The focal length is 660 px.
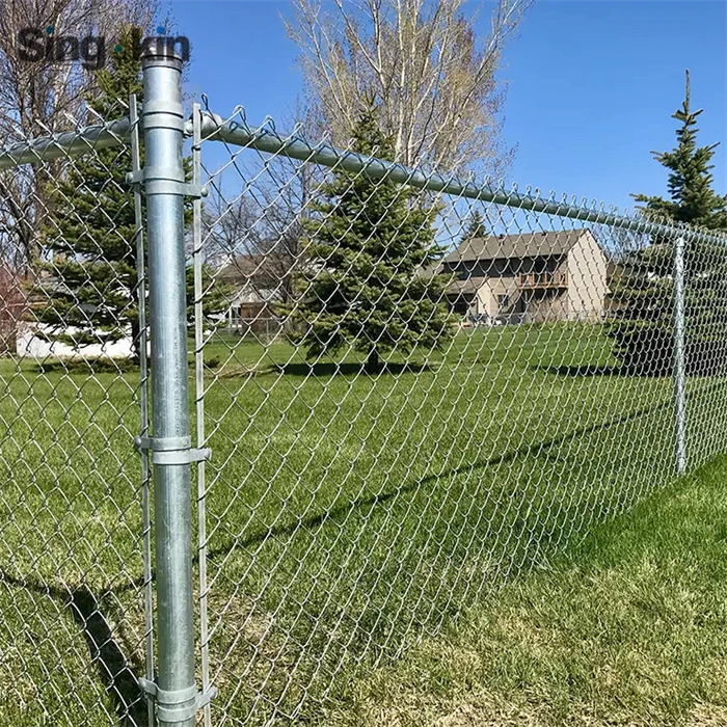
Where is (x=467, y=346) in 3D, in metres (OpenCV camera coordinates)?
(0.46, -0.08, 2.95)

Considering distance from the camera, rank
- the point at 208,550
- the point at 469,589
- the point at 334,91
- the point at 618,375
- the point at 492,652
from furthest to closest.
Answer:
the point at 334,91, the point at 618,375, the point at 208,550, the point at 469,589, the point at 492,652

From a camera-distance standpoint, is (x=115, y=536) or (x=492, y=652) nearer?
(x=492, y=652)

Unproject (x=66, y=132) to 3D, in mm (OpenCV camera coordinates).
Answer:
(-757, -590, 1689)

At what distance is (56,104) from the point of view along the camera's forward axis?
1633 centimetres

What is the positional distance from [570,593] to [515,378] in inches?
223

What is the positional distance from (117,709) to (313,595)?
0.91 m

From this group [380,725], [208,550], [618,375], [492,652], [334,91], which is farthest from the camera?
[334,91]

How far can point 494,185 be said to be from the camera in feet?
8.14

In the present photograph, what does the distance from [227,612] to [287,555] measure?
537mm

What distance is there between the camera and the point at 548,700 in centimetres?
197

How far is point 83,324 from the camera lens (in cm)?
353

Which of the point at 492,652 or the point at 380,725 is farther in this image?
the point at 492,652

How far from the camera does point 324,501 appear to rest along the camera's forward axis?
12.8ft

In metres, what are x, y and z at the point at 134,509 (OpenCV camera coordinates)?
(-1.32, 0.84, 3.80)

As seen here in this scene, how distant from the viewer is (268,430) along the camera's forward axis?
635 cm

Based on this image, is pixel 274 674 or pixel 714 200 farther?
pixel 714 200

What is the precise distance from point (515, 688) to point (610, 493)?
1.93 metres

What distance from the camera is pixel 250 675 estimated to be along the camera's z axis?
6.94 feet

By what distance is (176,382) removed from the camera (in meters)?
1.29

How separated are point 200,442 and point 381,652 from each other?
120 cm

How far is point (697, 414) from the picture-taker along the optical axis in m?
4.59

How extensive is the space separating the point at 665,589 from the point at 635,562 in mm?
254
